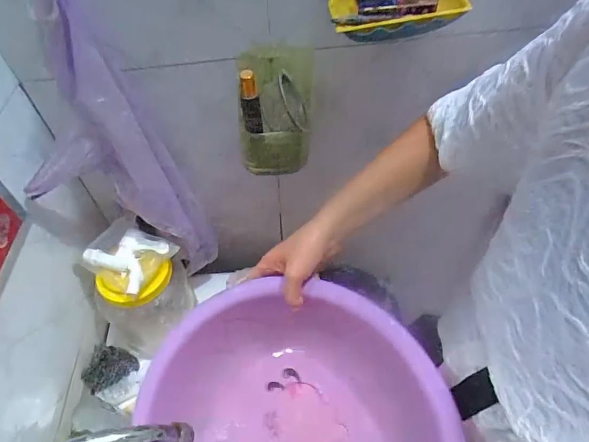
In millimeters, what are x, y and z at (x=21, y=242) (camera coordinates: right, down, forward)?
(-317, 25, 427)

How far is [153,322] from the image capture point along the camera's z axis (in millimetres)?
565

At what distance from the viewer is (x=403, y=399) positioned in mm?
456

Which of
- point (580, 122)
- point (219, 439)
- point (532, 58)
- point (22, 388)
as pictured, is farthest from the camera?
point (219, 439)

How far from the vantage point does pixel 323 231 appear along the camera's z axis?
43.8cm

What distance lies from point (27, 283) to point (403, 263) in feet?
1.438

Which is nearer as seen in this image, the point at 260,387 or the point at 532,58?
the point at 532,58

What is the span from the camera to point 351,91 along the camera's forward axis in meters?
0.516

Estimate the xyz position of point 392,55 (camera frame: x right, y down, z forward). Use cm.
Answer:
(11.7, -20.0, 48.6)

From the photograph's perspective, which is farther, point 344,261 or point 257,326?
point 257,326

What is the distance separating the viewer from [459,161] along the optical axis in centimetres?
39.2

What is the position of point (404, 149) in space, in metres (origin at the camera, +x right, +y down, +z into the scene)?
(0.119, -0.079, 0.444)

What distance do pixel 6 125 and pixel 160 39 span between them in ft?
0.730

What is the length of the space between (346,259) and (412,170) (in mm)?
119

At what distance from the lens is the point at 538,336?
0.283 meters

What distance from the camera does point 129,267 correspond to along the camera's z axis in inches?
20.29

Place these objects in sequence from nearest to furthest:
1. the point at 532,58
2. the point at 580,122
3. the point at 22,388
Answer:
the point at 580,122, the point at 532,58, the point at 22,388

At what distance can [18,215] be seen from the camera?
42.4 centimetres

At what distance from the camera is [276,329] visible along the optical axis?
0.527m

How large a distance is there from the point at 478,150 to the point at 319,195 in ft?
1.073

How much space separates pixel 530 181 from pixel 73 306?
1.854ft

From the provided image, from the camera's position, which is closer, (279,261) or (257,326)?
(279,261)

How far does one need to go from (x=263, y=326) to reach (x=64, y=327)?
27.5 cm
